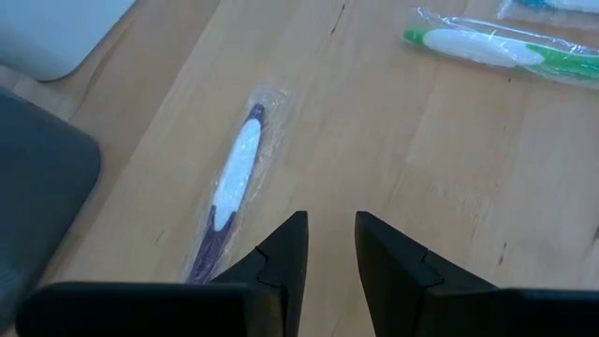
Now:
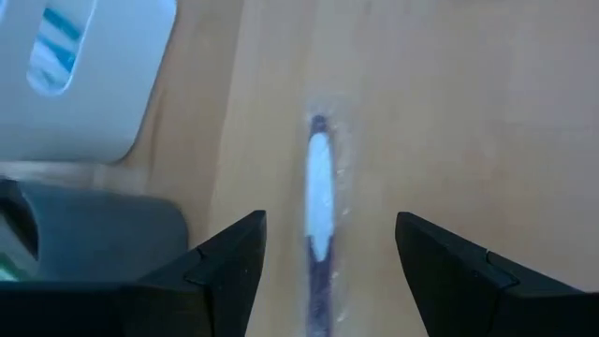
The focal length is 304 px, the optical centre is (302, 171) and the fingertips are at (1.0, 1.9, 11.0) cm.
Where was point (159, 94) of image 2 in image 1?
[120, 33]
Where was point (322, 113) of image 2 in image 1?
[263, 103]
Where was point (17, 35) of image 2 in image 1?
out of view
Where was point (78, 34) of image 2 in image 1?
out of view
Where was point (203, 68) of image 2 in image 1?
[171, 27]
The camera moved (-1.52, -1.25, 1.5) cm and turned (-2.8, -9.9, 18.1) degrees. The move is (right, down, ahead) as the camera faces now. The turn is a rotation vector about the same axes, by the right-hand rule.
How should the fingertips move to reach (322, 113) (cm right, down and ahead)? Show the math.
Match in image 1: (263, 103)
Lens distortion: small
Without the rotation = (263, 103) rotated by (2.8, 9.9, -18.1) degrees = (293, 96)
Disparity in x = 293 - 322 = -29 px
Pixels from centre = 293 - 302 = -9 px
Depth = (focal length × move right - pixels from centre × move ahead) / disparity = (304 × (-1.52) - (-9) × 1.5) / (-29) = (-462.08 - (-13.5)) / (-29) = -448.58 / (-29) = 15.5 cm
Right of the camera = (x - centre x) × depth / focal length = (322 - 302) × 15.5 / 304 = 1.0 cm
Down from the camera = (y - centre y) × depth / focal length = (113 - 171) × 15.5 / 304 = -3.0 cm
Offset = (right, down, depth) - fingertips = (1.0, -3.0, 15.5) - (1.0, 1.9, 11.0) = (0.0, -4.9, 4.5) cm
Would the fingertips close on that exact spot? no
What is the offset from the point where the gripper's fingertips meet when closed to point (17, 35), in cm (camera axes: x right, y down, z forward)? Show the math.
Match in image 1: out of view, so can't triangulate
Depth by eye ≈ 12.1 cm
Right of the camera ≈ -11.5 cm
Down from the camera ≈ -5.5 cm
Offset = (right, down, depth) - fingertips = (-11.5, -5.5, 12.1) - (1.0, 1.9, 11.0) = (-12.5, -7.4, 1.1) cm
Would the fingertips close on that exact spot? no
